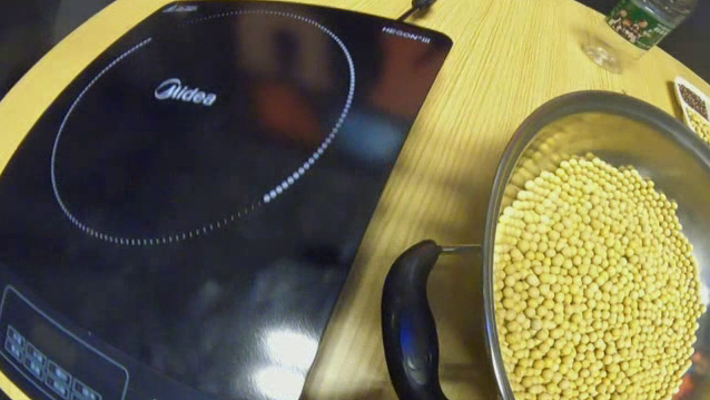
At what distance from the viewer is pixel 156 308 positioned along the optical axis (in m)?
0.135

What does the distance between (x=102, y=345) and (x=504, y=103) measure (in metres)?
0.323

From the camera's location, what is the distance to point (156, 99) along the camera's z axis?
0.591 ft

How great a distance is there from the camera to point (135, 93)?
0.182 metres

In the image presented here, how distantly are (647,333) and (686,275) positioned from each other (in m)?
0.078

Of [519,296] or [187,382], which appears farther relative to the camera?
[519,296]

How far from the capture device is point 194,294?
0.139 meters

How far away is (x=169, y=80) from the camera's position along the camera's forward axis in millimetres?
187

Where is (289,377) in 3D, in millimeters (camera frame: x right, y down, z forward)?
(-30, 83, 129)

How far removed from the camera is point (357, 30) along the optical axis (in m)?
0.218

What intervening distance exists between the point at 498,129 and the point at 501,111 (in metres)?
0.023

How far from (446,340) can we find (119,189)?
200mm

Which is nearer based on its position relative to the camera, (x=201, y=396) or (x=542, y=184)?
(x=201, y=396)

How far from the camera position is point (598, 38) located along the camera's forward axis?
0.978ft

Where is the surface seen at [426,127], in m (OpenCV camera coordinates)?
(0.048, -0.058, 0.238)

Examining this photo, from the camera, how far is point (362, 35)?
215mm

